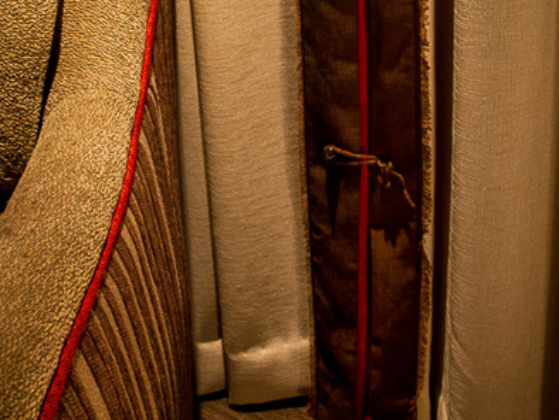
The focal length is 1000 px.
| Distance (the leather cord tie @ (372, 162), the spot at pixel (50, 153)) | 27.2cm |
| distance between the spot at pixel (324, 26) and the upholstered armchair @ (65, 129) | 23.2cm |
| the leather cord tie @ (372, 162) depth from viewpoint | 78.6cm |
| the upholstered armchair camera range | 62.8cm |
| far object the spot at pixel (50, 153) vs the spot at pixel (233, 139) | the spot at pixel (233, 139) |
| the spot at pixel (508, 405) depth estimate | 80.7cm |
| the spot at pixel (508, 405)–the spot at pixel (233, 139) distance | 31.0cm |
